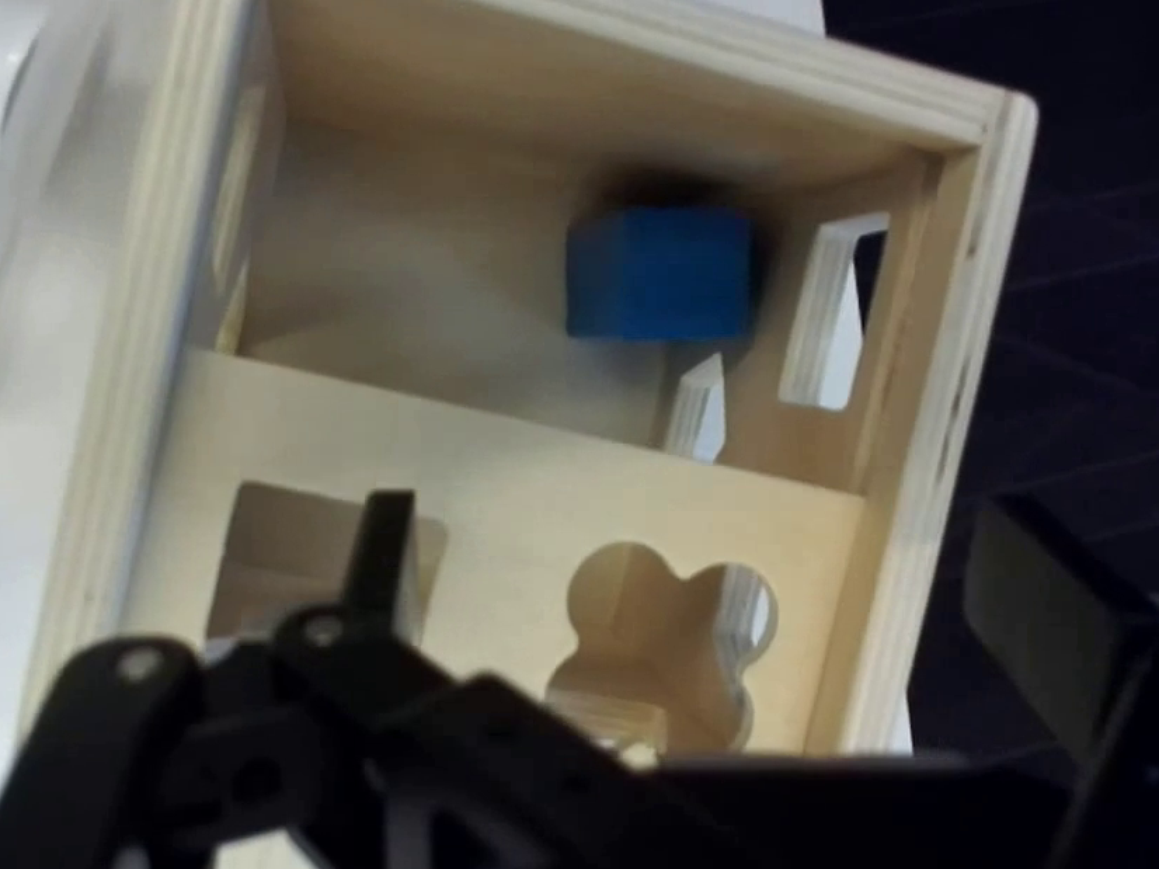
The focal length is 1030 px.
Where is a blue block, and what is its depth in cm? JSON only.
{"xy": [665, 271], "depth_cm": 24.2}
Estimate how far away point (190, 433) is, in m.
0.156
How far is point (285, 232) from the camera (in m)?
0.274
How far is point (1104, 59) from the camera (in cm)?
113.9
